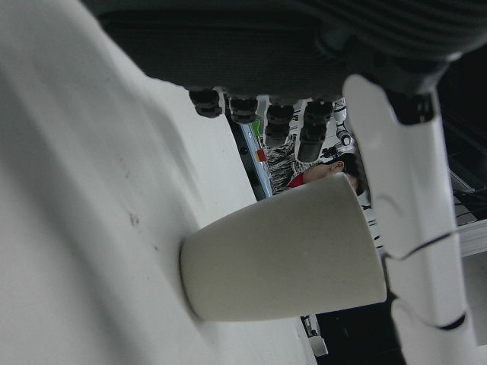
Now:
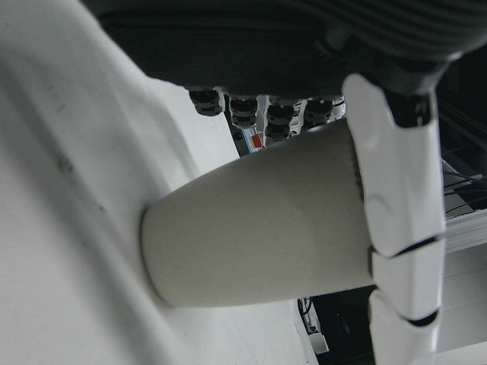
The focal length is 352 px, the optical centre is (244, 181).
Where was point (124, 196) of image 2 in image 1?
[168, 235]
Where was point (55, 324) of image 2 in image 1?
[138, 339]
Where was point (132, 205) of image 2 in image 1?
[173, 241]
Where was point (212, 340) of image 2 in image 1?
[231, 347]
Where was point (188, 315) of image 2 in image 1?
[213, 327]
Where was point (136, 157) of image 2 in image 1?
[173, 198]
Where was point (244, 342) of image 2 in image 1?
[255, 348]
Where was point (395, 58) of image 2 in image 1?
on the gripper
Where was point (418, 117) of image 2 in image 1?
on the gripper
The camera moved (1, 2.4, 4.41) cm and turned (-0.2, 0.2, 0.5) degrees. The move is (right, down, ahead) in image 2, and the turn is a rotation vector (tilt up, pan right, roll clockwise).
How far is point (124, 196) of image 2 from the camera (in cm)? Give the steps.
Same point in image 1: (168, 235)
Lens distortion: small
Without the rotation = (168, 235) rotated by (0.2, -0.2, -0.5) degrees = (167, 234)
Shift in x = 167 - 124 = 43 px
Pixels from centre = 167 - 244 = -77 px
Depth = (focal length * move right - pixels from centre * move ahead) / shift = (352 * 1 - (-77) * 4.41) / 43 = (352 - (-339.57)) / 43 = 691.57 / 43 = 16.1 cm
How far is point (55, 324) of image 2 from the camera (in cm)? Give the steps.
Same point in image 1: (138, 339)
Lens distortion: small
Without the rotation = (138, 339) rotated by (0.2, -0.2, -0.5) degrees = (138, 339)
Shift in x = 138 - 55 = 83 px
Pixels from centre = 138 - 244 = -106 px
Depth = (focal length * move right - pixels from centre * move ahead) / shift = (352 * 1 - (-106) * 4.41) / 83 = (352 - (-467.46)) / 83 = 819.46 / 83 = 9.9 cm
